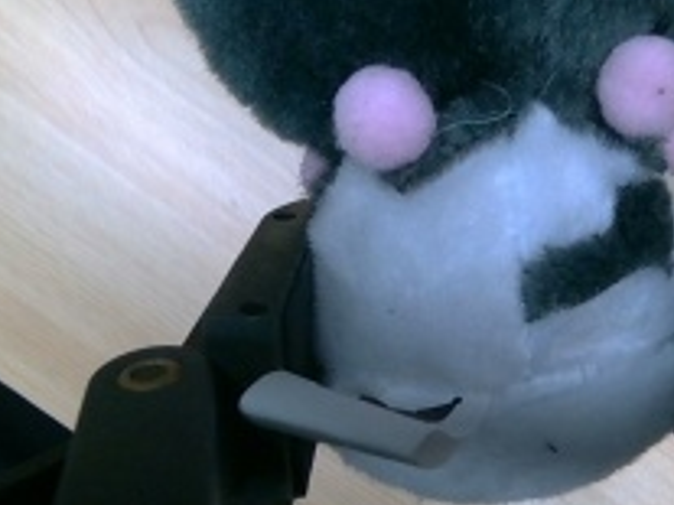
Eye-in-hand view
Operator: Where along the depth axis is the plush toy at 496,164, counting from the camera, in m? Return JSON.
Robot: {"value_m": 0.072}
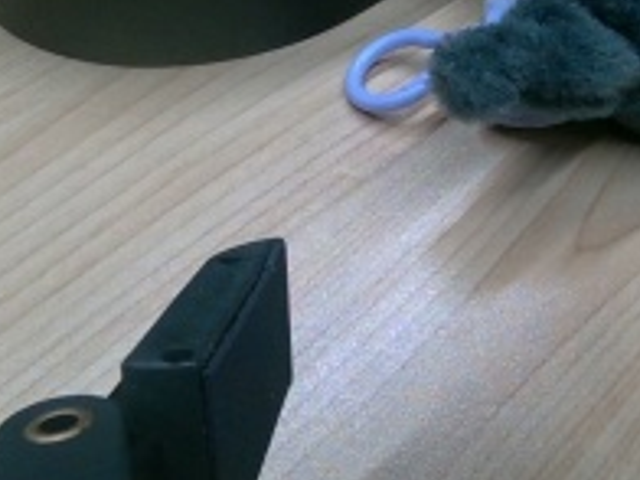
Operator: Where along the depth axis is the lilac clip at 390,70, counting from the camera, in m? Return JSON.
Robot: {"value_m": 0.187}
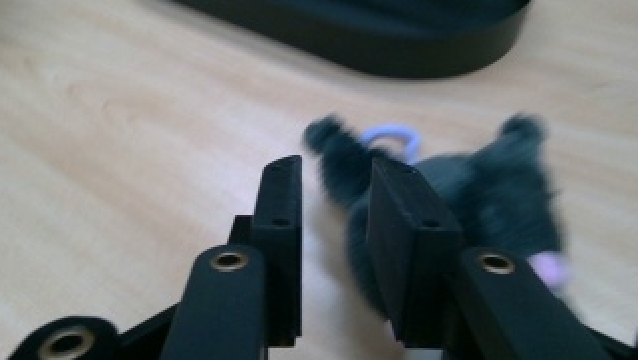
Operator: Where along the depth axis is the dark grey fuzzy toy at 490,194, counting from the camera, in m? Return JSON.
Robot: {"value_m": 0.140}
